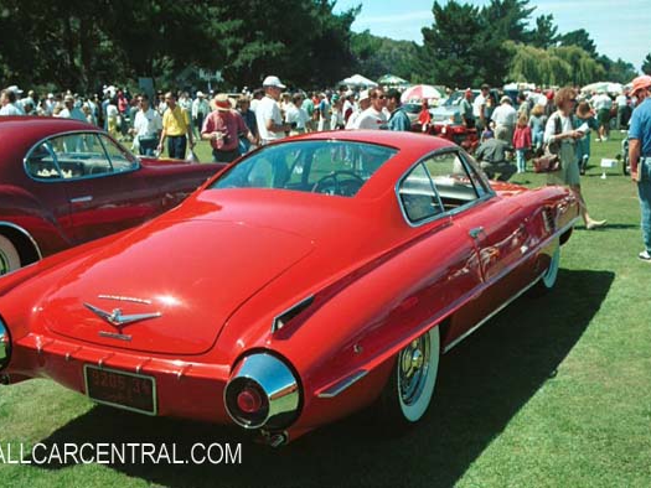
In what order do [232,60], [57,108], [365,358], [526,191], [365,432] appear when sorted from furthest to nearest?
[232,60]
[57,108]
[526,191]
[365,432]
[365,358]

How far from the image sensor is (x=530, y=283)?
17.3ft

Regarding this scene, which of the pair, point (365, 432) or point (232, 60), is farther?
point (232, 60)

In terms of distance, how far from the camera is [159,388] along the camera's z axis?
3100mm

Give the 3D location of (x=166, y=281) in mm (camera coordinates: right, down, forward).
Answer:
(-737, 176, 3462)

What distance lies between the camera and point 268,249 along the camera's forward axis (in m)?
3.71

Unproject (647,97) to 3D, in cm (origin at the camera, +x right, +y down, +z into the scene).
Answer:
(290, -132, 671)

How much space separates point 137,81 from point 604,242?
48.8 m

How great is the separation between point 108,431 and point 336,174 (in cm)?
199

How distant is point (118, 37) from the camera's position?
150ft

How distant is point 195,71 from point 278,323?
203ft

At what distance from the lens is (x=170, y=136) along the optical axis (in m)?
12.2

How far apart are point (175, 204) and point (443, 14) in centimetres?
7506

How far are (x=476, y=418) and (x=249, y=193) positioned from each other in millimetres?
1842

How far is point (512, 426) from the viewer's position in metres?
3.82

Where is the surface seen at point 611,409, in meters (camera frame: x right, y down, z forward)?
(1.54, 0.89, 3.99)

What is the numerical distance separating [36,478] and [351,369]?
61.3 inches

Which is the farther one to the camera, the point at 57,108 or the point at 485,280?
the point at 57,108

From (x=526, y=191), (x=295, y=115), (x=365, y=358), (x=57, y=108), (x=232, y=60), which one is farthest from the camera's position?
(x=232, y=60)

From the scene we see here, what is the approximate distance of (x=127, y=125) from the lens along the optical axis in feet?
92.8

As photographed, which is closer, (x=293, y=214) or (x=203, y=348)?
(x=203, y=348)

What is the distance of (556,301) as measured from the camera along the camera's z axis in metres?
5.99

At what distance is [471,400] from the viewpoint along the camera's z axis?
163 inches
